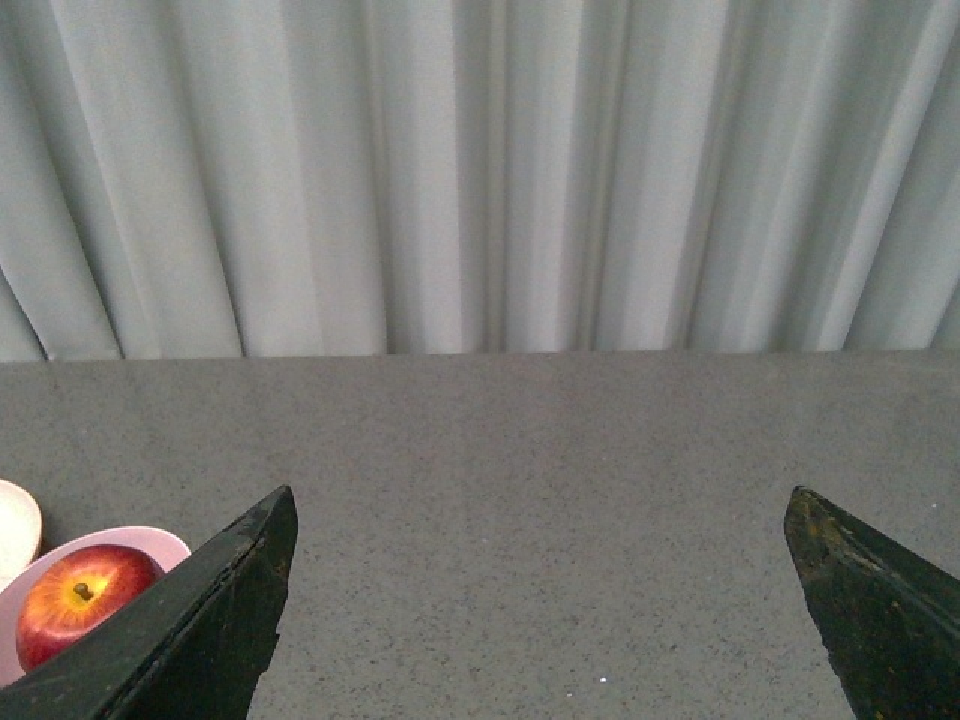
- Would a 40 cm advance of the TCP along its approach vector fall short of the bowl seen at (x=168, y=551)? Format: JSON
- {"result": false}
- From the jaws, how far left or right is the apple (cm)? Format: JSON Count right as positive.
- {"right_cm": -22.0}
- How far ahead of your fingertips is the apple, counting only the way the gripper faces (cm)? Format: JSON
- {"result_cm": 14.6}
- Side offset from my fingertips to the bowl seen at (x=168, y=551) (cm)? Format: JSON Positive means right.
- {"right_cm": -22.5}
